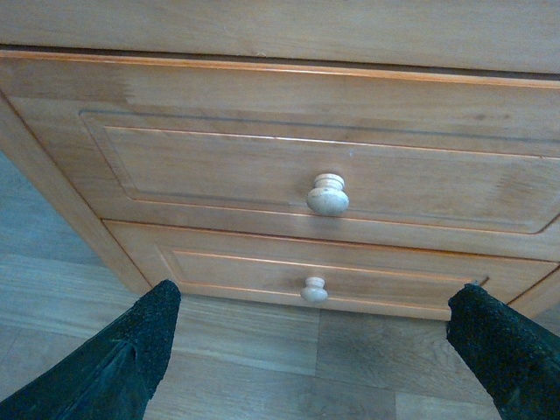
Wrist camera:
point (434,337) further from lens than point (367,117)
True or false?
true
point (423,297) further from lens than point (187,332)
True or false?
false
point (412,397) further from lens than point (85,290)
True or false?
false
